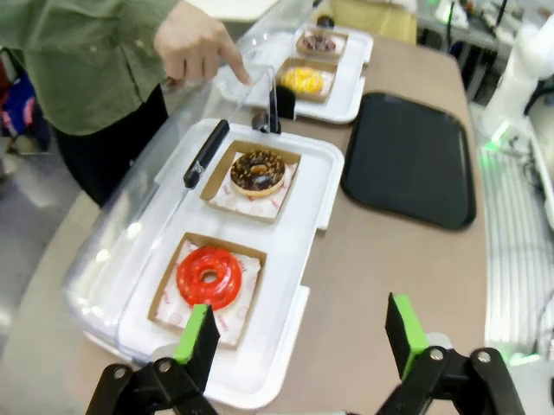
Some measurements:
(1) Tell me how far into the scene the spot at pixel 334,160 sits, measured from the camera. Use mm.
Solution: 551 millimeters
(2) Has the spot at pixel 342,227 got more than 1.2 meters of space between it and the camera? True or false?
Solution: false
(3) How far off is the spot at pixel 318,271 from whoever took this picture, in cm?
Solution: 46.1 centimeters
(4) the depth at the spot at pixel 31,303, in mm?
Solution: 1161 millimeters
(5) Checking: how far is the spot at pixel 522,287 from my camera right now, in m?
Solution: 0.552 meters
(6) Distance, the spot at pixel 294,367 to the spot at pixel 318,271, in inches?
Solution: 5.8 inches
